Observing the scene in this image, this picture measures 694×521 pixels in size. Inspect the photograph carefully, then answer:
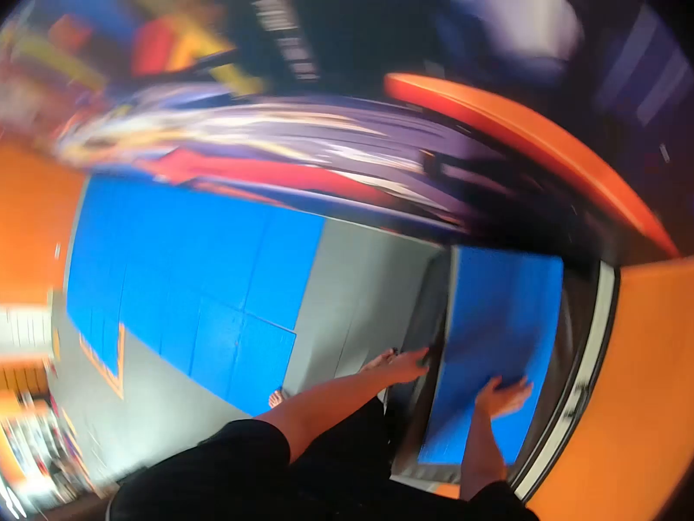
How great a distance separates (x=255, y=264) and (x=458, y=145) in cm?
127.2

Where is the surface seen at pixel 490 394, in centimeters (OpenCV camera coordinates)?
(37.9, 34.4, 55.8)

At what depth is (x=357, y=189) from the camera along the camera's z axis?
3.216 feet

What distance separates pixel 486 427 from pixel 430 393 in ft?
0.64

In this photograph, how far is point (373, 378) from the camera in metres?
0.46

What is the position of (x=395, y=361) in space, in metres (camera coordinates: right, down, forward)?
(0.103, 0.211, 0.525)

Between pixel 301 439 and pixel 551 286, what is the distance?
2.304 ft

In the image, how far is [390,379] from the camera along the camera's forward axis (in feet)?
1.62

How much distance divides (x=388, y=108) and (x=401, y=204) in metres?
0.50

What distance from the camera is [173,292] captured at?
5.155 feet

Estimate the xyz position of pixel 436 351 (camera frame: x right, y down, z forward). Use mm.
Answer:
(238, 238, 648)

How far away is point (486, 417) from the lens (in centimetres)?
51.9

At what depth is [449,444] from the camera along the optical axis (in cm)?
57.9

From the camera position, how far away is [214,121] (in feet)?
1.68

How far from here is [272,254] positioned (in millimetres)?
1414

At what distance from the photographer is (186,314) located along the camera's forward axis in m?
1.53
